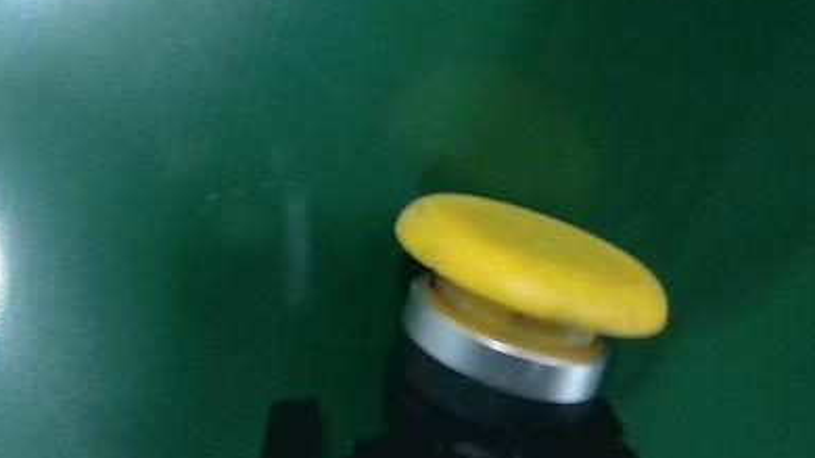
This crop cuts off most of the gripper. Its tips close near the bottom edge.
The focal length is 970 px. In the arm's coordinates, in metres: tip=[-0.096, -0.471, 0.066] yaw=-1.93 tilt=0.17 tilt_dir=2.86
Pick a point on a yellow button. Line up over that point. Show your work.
Yellow button: pixel (529, 262)
Spot straight below the gripper: (433, 437)
Error right in the image ≈ 0.012 m
Error up in the image ≈ 0.041 m
Image right, in the arm's axes = (cos(yaw), sin(yaw)) = (cos(-1.93), sin(-1.93)) = (-0.352, -0.936)
Image up, in the arm's axes = (-sin(yaw), cos(yaw)) = (0.936, -0.352)
Move = error right × image right + error up × image up = 0.012 × (-0.352, -0.936) + 0.041 × (0.936, -0.352) = (0.034, -0.026) m
New position = tip + move = (-0.096, -0.471) + (0.034, -0.026) = (-0.062, -0.497) m
Length of the move = √(0.034² + (-0.026)²) = 0.043 m
Lined up to begin with (within 0.02 m)? 0.043 ≥ 0.02, so no
